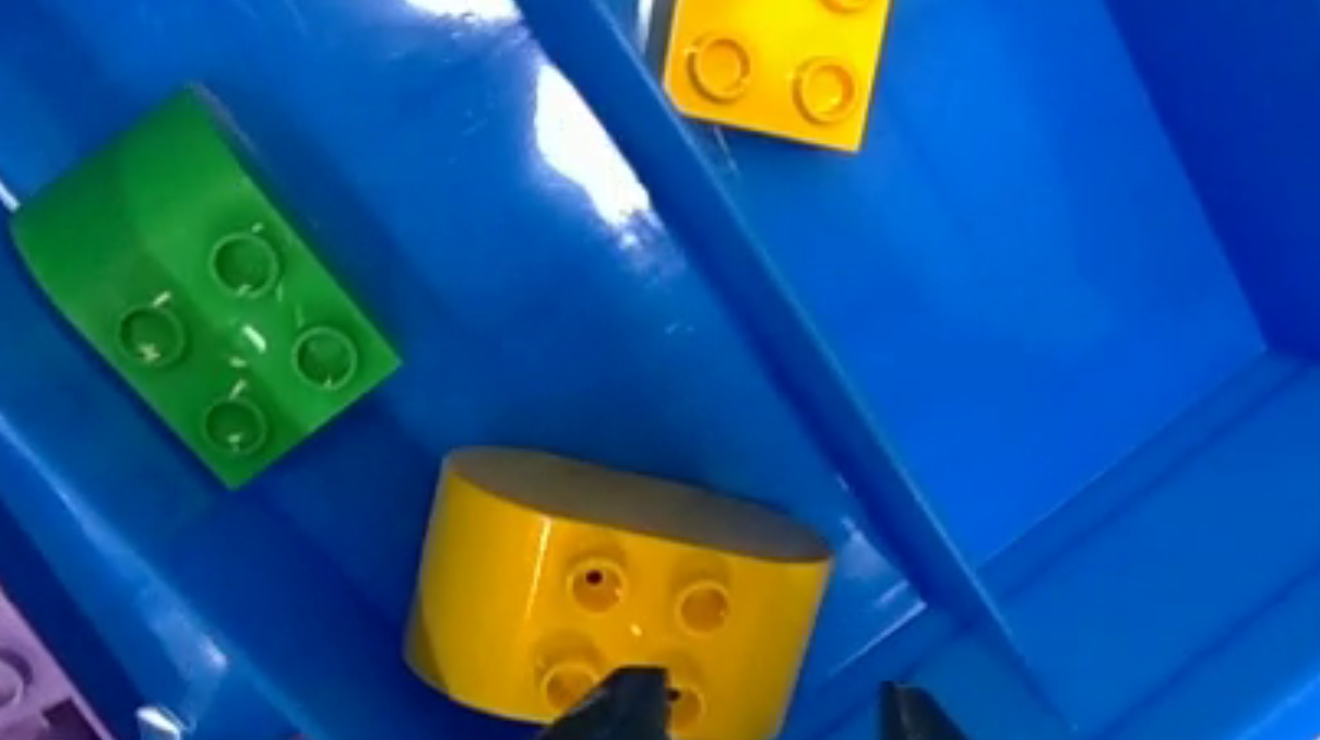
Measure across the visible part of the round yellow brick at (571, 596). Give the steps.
True size ≈ 5.9 cm
Endpoints: (419, 561), (802, 649)
Apparent size = sqrt((802 - 419)^2 + (649 - 561)^2) = 393 px
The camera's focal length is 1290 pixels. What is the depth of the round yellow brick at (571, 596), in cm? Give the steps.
Depth = focal length * true size / apparent size = 1290 * 5.9 / 393 = 19.4 cm
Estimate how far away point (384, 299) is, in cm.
20.1
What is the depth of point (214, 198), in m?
0.173
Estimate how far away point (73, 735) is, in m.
0.190
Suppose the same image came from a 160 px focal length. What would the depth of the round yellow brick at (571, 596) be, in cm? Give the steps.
Depth = focal length * true size / apparent size = 160 * 5.9 / 393 = 2.4 cm
